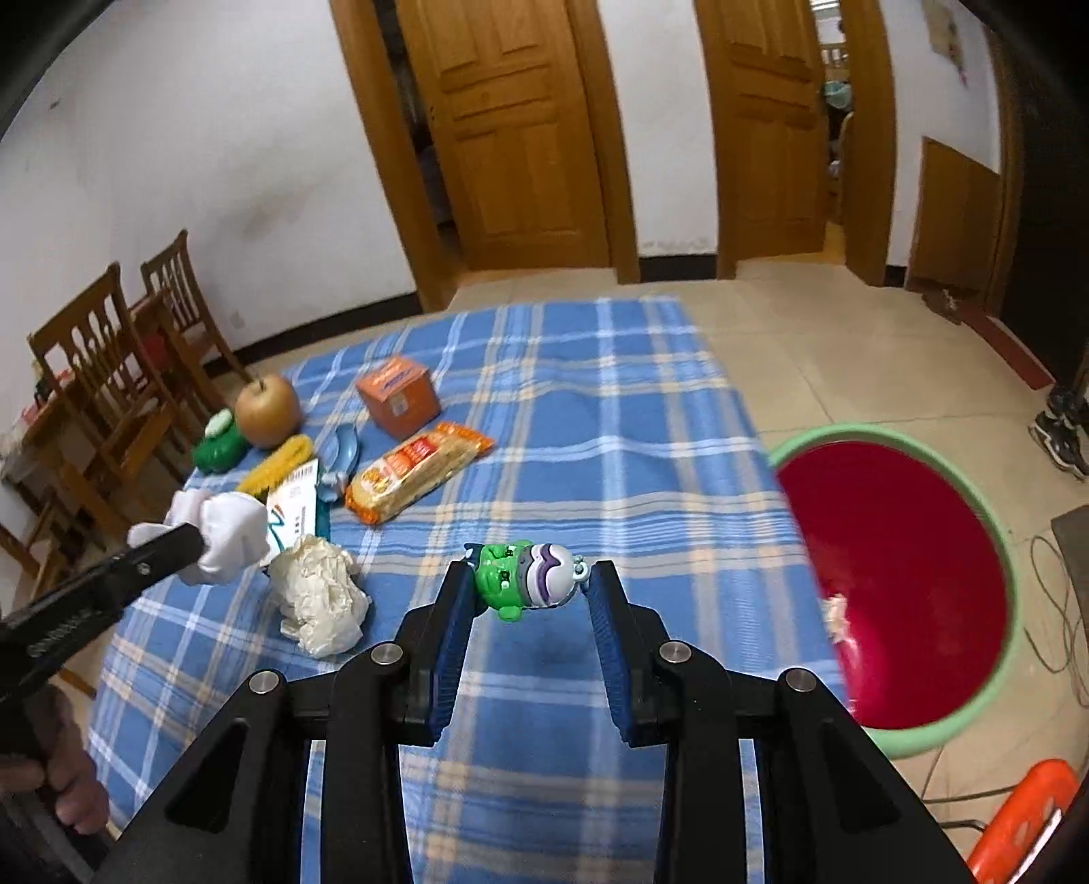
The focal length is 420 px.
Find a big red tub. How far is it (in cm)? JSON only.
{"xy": [849, 492], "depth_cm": 29.0}
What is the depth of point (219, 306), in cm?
174.1
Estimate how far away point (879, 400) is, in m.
0.967
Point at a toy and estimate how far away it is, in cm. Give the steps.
Location: (516, 575)
Edge pixels: (525, 541), (529, 608)
Size in the image = sqrt((529 - 525)^2 + (608 - 541)^2) = 67 px
Actual size: about 2.0 cm
Depth = focal length * actual size / size in the image = 420 * 2.0 / 67 = 12.5 cm
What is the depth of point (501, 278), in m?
1.964
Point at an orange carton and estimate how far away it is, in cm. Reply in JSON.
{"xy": [399, 394], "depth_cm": 29.5}
